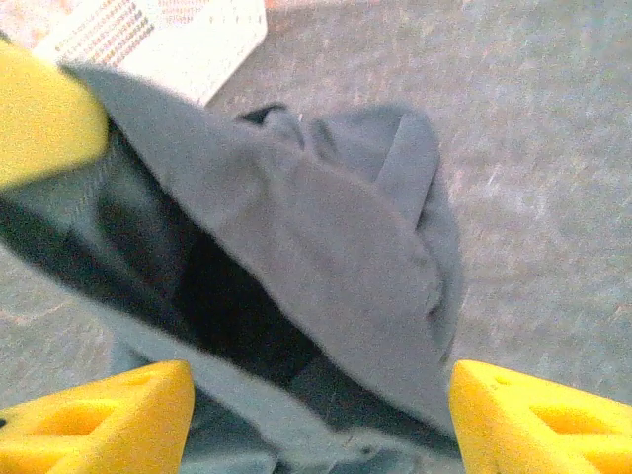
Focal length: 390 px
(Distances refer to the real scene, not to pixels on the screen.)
Query: Any idea how far point x=177, y=86 is from point x=137, y=95?
Result: ~43.3 centimetres.
Query: Which is closer to where the photo was taken from, point x=498, y=274 or point x=80, y=398?
Result: Point x=80, y=398.
Query: Between point x=498, y=402 and point x=137, y=95, what's closest to the camera?
Result: Point x=498, y=402.
Query: what is distance of point x=514, y=293 to the camera
Result: ~27.3 centimetres.
Query: I want to know how far point x=307, y=25 is from the camera.
Result: ~57.2 centimetres.
